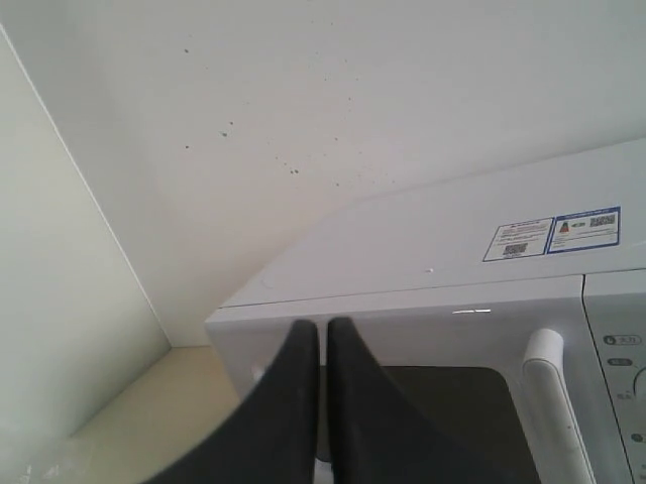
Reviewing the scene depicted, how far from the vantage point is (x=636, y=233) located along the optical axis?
340 mm

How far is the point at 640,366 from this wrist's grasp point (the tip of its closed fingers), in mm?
262

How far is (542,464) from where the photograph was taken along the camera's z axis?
0.352 metres

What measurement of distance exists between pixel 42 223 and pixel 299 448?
1.098 m

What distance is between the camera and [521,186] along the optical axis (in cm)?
51.8

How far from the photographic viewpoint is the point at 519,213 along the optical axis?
1.474 ft

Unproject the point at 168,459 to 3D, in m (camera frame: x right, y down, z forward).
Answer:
(-0.244, 0.379, 0.798)

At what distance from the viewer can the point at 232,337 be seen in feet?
1.641

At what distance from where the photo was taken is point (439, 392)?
39.2 centimetres

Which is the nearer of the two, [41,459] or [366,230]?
[366,230]

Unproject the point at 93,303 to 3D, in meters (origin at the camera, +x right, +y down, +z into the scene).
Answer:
(-0.493, 0.177, 1.085)

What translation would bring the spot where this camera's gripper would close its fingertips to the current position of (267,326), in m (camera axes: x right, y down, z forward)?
(-0.052, 0.065, 0.346)

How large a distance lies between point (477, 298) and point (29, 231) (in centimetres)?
93.9

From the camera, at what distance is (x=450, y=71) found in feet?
1.992

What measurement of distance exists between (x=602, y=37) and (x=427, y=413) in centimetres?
41.6

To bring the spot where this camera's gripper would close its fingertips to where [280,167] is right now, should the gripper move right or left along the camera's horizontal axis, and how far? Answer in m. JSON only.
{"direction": "left", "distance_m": 0.068}

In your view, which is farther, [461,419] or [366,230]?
[366,230]

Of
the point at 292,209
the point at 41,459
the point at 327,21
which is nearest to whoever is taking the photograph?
the point at 327,21

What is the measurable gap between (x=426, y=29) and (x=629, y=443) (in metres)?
0.472

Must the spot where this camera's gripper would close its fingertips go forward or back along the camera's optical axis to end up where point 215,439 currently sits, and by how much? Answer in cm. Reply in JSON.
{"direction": "back", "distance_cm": 5.0}

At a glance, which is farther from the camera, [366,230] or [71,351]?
[71,351]

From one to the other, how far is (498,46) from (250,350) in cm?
43.2

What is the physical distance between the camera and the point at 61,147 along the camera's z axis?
1060 mm

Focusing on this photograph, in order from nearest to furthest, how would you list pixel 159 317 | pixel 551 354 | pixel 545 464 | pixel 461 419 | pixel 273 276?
pixel 551 354, pixel 545 464, pixel 461 419, pixel 273 276, pixel 159 317

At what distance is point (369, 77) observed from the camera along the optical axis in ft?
2.171

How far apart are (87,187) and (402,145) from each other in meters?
0.748

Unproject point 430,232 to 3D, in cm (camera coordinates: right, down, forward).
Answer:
(10.8, 1.1, 49.2)
